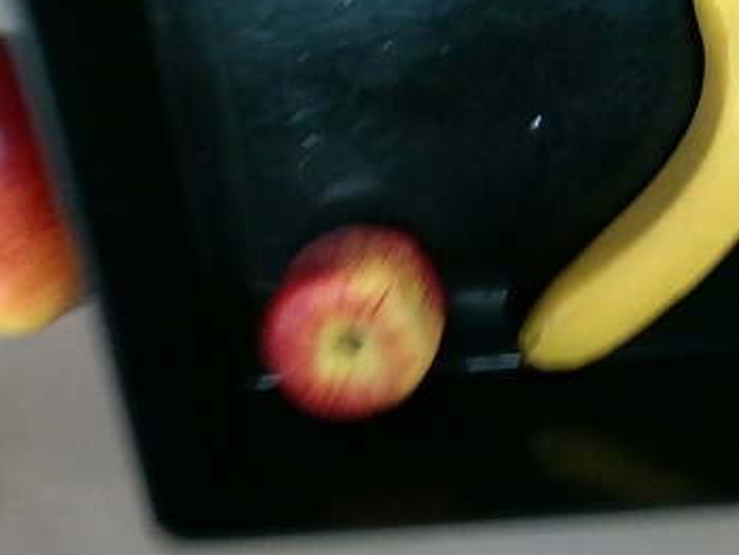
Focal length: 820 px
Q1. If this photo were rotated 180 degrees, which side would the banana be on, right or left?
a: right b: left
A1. b: left

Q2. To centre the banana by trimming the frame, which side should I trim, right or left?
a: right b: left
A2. b: left

